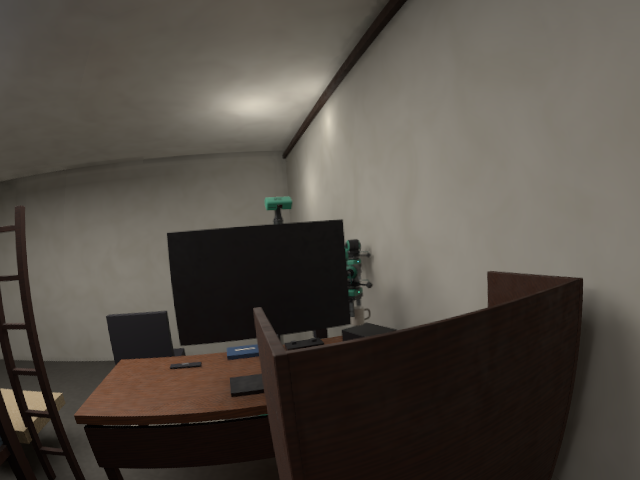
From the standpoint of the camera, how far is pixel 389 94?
5.041 feet

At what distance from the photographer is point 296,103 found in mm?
2727

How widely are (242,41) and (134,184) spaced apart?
9.273 ft

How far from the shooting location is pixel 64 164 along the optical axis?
3.190m

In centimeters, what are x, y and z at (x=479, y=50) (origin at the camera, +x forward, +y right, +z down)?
(90.0, 54.9, -65.2)

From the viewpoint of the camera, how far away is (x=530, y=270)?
32.92 inches

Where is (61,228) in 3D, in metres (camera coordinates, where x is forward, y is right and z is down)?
(3.378, -3.423, -0.152)

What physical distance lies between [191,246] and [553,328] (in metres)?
1.278

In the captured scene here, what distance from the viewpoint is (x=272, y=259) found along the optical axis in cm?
138.9

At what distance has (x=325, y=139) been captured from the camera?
101.94 inches

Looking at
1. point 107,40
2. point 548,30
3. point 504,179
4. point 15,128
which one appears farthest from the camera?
point 15,128

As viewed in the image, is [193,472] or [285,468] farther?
[193,472]

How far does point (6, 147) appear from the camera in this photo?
2.165 meters

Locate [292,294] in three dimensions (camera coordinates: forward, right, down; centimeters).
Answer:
(141.0, -12.0, 23.8)

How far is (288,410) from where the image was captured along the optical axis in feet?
1.245

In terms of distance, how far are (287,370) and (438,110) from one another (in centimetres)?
117.6

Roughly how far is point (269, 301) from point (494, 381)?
1.042 m

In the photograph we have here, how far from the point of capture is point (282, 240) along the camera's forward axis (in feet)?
4.601

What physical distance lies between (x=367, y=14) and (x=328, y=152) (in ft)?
3.942

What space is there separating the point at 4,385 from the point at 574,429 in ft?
15.799

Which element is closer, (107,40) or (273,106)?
(107,40)

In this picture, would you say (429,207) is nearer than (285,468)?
No

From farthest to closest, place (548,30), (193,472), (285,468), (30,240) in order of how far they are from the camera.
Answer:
(30,240), (193,472), (548,30), (285,468)
